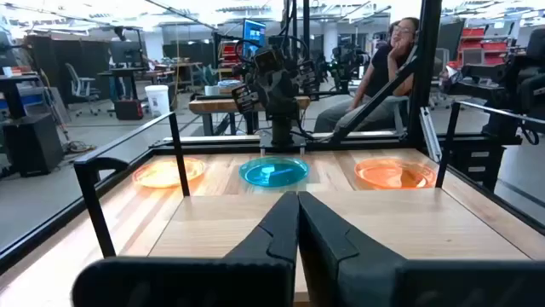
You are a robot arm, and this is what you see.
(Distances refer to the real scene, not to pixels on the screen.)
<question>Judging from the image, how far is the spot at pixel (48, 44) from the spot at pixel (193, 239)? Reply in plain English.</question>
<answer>From the spot at pixel (48, 44) to the spot at pixel (193, 239) it is 520.5cm.</answer>
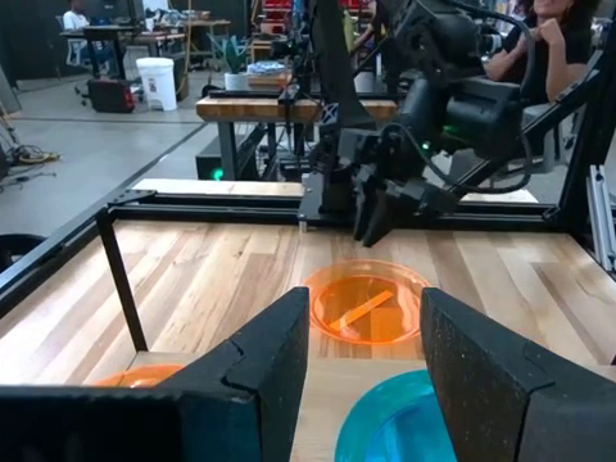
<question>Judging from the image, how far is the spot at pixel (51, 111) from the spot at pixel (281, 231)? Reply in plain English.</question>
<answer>From the spot at pixel (51, 111) to the spot at pixel (281, 231) it is 557.9cm.</answer>
